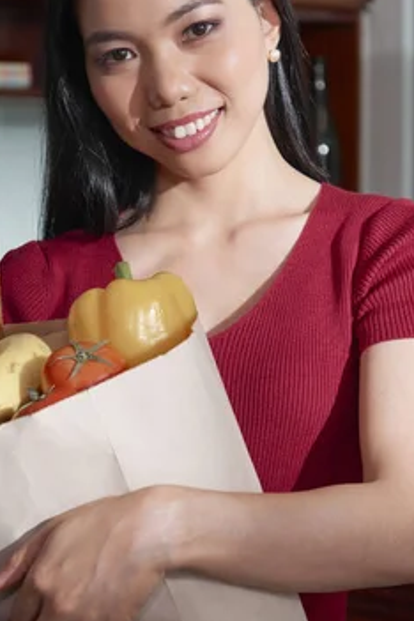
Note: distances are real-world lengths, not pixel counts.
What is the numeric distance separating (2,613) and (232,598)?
16 centimetres

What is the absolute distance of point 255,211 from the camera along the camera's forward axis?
1364 mm

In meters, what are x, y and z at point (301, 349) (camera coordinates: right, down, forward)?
(0.08, 0.03, 1.26)

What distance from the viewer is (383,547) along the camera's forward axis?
43.9 inches

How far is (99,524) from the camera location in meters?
0.99

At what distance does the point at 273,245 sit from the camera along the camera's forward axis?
4.38 ft

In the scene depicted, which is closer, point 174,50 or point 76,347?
point 76,347

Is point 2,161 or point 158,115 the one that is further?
point 2,161

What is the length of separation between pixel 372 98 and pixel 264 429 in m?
2.15

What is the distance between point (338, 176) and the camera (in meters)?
3.31

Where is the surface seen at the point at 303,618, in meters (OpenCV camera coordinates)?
(0.07, 0.22, 1.14)

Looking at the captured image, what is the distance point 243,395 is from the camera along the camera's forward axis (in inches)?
49.7

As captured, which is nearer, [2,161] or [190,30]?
[190,30]

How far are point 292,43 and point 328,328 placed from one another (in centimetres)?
28

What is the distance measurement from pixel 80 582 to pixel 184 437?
0.38 feet

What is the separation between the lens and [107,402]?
0.99m

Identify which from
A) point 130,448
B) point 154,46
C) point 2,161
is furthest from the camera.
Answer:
point 2,161

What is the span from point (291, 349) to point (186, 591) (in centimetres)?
27

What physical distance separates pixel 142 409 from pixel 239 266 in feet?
1.14

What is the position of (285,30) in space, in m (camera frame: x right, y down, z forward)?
(0.07, -0.25, 1.37)

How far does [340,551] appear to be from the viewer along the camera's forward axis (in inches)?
43.0

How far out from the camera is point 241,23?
1.26 m

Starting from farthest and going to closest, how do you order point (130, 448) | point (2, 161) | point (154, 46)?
point (2, 161) → point (154, 46) → point (130, 448)
